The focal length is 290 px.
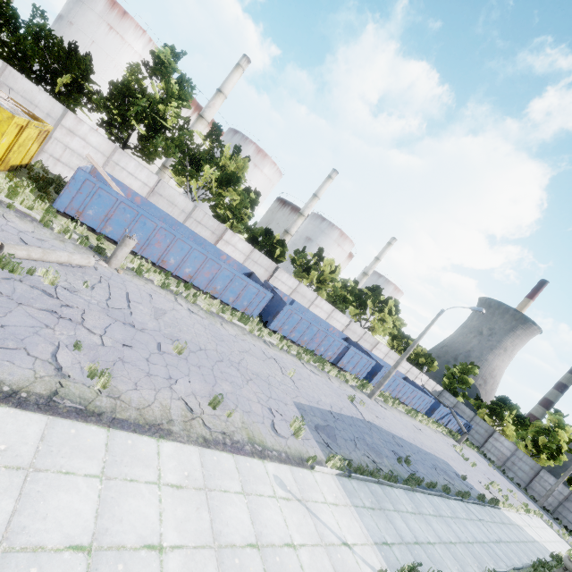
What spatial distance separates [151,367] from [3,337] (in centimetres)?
318

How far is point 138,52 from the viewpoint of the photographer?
39.3 meters

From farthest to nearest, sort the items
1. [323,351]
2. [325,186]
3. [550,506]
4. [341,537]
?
[325,186] → [550,506] → [323,351] → [341,537]

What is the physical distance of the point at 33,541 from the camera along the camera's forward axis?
3500 millimetres

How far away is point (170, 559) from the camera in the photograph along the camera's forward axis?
429 cm

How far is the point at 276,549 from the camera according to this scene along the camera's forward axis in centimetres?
563

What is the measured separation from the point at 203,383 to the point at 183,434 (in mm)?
2217

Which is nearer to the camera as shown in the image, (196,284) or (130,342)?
(130,342)

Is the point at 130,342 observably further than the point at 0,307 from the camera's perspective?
Yes

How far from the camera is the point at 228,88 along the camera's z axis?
44.2m

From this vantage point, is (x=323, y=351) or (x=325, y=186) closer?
(x=323, y=351)

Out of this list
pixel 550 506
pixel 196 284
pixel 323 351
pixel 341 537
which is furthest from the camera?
pixel 550 506

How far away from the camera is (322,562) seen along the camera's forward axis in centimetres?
608

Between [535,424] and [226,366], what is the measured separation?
4803cm

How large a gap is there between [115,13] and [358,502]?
55.3 metres

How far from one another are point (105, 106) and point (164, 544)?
23092mm

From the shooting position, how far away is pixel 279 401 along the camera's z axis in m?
11.4

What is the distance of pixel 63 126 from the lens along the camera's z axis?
16750 mm

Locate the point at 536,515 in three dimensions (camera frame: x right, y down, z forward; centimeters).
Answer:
(2353, 2152, 2684)

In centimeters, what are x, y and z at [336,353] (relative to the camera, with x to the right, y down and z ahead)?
(409, 546, 2316)

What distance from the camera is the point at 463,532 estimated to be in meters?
12.4

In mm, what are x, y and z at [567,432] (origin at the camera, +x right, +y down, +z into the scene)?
(36449, 18889, 36969)

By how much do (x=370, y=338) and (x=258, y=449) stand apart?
28980mm
